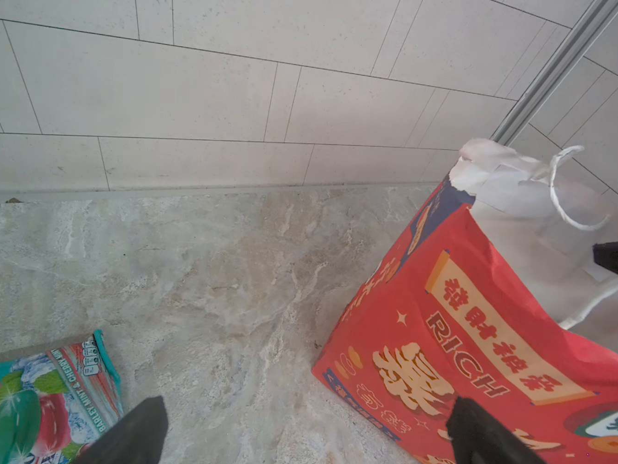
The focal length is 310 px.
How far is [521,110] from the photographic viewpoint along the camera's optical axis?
0.674m

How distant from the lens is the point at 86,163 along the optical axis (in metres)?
0.446

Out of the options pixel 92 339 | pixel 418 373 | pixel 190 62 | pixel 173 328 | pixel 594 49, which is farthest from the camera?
pixel 594 49

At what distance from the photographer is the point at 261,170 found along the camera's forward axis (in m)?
0.574

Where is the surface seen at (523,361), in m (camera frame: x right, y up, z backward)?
(0.125, -0.071, -0.180)

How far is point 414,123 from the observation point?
63.6cm

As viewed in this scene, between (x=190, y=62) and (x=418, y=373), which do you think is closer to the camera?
(x=418, y=373)

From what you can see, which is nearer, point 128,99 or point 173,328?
point 173,328

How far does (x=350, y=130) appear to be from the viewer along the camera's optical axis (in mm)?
586

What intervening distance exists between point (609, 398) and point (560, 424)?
0.134 ft

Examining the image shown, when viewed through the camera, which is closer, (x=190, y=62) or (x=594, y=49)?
(x=190, y=62)

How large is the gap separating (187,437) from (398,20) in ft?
1.877

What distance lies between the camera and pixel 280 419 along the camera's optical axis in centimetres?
32.9

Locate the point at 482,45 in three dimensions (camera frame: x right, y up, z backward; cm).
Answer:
(31.1, 31.2, -55.6)

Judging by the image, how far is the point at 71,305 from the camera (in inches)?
13.50

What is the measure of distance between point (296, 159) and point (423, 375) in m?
0.430

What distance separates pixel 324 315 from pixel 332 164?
314mm

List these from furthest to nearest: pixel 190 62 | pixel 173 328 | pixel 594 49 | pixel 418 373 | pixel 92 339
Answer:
pixel 594 49 → pixel 190 62 → pixel 173 328 → pixel 92 339 → pixel 418 373

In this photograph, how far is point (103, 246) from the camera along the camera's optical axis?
1.307 feet

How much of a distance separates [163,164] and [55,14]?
0.677 ft

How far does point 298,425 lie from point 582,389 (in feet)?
0.837

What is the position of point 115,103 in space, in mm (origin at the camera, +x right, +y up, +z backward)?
(-255, 159, -408)

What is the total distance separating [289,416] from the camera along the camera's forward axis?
333mm
